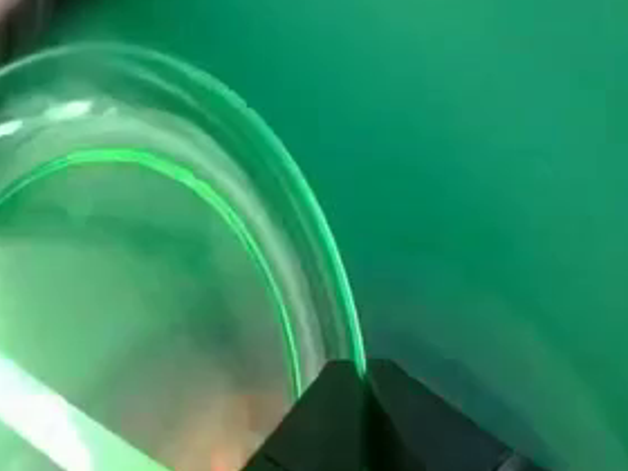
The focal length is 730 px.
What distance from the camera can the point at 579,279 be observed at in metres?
0.257

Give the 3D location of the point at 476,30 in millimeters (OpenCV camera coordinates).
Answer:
(71, -90, 327)

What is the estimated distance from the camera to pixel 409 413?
0.280 ft

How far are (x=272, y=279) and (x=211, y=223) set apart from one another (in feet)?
0.053

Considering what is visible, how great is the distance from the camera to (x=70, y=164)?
0.145 metres

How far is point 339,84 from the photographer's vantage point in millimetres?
359

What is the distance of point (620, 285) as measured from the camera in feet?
0.818

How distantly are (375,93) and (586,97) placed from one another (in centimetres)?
9.7

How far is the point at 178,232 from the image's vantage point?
137 millimetres

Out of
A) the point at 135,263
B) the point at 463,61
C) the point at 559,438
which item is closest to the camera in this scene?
the point at 135,263

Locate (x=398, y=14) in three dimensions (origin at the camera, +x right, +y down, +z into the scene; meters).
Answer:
(0.040, -0.106, 0.357)

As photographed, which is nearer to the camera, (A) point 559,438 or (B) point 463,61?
(A) point 559,438

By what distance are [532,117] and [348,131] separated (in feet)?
0.283

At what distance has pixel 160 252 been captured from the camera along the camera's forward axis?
5.41 inches

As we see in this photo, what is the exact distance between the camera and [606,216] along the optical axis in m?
0.262

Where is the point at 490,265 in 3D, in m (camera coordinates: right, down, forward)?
(0.066, 0.012, 0.278)

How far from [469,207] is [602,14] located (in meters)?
0.093

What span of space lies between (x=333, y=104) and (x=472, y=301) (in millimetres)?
130

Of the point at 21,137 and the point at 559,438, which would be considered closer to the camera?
the point at 21,137

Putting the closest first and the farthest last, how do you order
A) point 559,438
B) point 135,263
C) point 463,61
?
point 135,263 < point 559,438 < point 463,61

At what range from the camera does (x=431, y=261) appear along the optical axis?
29.2 cm

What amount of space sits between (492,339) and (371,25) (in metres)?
0.176
